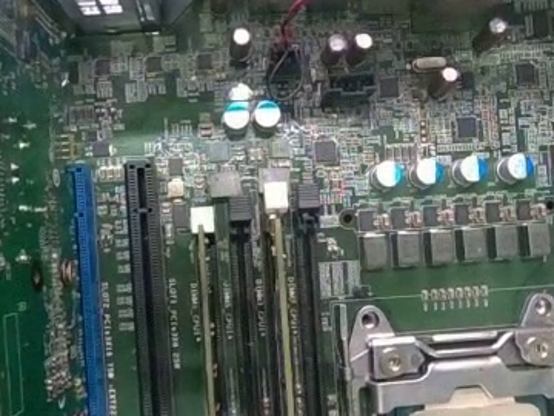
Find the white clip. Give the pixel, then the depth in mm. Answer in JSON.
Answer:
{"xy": [276, 190], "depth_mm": 174}

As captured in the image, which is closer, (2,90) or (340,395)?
(2,90)

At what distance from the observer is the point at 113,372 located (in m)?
0.184

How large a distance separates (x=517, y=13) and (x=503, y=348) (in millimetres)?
109

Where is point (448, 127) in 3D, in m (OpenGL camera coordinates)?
(0.055, 0.026, -0.198)

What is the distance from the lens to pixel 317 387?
186 mm

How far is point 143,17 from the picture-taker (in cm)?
18.5

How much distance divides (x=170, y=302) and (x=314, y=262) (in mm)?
46

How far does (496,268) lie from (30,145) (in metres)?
0.143

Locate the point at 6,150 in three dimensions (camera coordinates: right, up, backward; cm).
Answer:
(-5.7, 1.2, -12.8)

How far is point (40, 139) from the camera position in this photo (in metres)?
0.150

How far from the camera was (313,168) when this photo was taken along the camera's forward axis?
0.194 metres

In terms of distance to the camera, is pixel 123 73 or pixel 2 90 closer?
pixel 2 90

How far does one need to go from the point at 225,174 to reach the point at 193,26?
0.161 ft

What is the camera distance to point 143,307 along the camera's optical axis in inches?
7.24

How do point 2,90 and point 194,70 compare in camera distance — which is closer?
point 2,90

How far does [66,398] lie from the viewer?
0.502ft

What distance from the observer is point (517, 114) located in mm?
201

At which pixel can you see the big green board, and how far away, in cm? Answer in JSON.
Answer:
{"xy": [457, 90], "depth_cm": 19.9}
